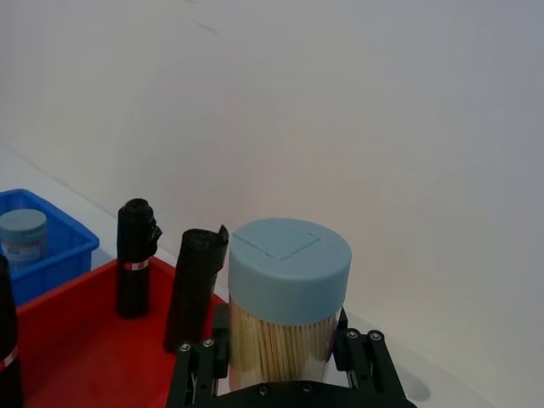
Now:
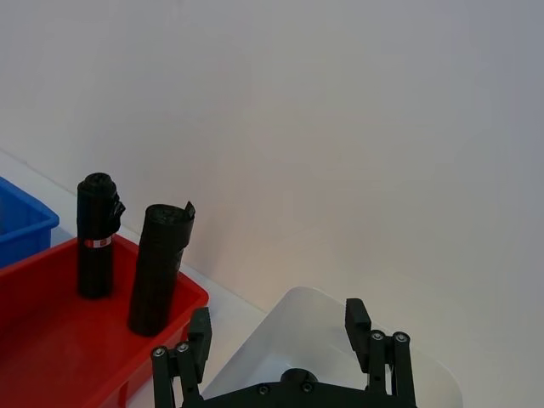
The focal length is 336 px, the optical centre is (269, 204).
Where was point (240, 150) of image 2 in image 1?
[271, 172]
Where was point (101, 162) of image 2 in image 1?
[137, 184]
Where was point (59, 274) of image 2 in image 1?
[100, 295]
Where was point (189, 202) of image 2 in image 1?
[222, 226]
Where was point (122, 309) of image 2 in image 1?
[158, 329]
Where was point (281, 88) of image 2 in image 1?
[311, 113]
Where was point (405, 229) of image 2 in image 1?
[440, 252]
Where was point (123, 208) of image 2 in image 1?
[160, 232]
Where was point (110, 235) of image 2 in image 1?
[148, 257]
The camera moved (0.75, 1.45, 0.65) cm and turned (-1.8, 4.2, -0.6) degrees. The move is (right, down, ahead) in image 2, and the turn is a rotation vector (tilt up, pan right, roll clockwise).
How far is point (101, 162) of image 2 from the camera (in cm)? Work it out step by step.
Same point in image 1: (137, 184)
Lens distortion: small
Corrected for the turn = (137, 184) rotated by (1.8, -4.2, 0.6) degrees = (108, 171)
Shift in y = 171 − 162 = 9 px, too small to triangulate
Depth ≈ 53.9 cm
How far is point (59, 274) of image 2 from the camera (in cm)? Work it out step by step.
Same point in image 1: (100, 295)
Lens distortion: small
Corrected for the turn = (100, 295) rotated by (1.8, -4.2, 0.6) degrees = (69, 285)
Shift in y = 285 − 274 = 11 px
Pixels from centre = 285 − 204 = 81 px
Depth = (focal length × move down − pixels from centre × move ahead) ÷ shift = (336 × 1.45 − 81 × 0.65) ÷ 11 = (487.2 − 52.65) ÷ 11 = 434.55 ÷ 11 = 39.5 cm
